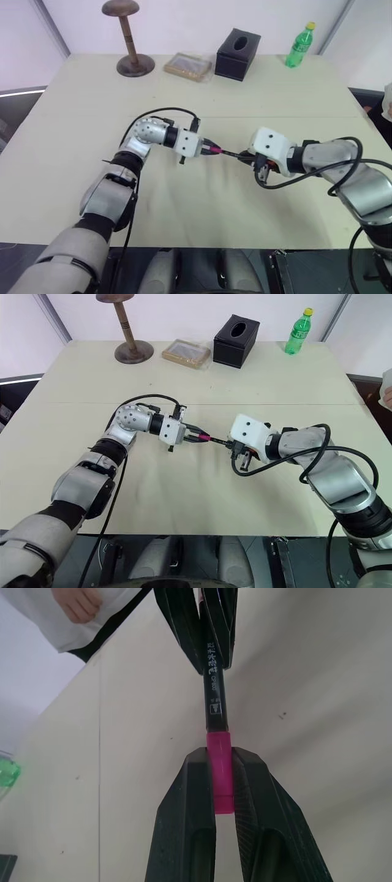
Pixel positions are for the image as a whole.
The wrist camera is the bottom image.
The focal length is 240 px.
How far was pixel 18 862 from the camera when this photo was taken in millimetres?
343

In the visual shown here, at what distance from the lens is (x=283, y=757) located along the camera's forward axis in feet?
0.497

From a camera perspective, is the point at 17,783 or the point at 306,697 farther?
the point at 17,783

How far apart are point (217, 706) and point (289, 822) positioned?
5.8 centimetres

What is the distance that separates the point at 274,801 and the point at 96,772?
28.5cm

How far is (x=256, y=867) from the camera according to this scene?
63 millimetres

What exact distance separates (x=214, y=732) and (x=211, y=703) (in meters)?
0.015

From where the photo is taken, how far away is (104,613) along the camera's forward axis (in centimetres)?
57.6

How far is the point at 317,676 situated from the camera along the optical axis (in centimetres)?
16.1

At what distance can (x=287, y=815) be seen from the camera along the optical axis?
63 millimetres

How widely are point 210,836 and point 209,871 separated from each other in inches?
0.45

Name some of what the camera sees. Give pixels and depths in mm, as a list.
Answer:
- cap (218, 772): 92 mm

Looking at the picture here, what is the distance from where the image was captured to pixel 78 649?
0.657 metres

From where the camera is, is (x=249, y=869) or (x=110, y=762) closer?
(x=249, y=869)

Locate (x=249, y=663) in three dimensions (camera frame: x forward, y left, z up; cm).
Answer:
(20.6, -4.6, 6.2)

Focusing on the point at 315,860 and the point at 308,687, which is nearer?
the point at 315,860

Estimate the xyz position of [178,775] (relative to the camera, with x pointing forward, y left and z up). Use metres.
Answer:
(0.079, 0.006, -0.013)

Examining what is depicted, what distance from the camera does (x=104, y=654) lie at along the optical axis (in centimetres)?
53.5
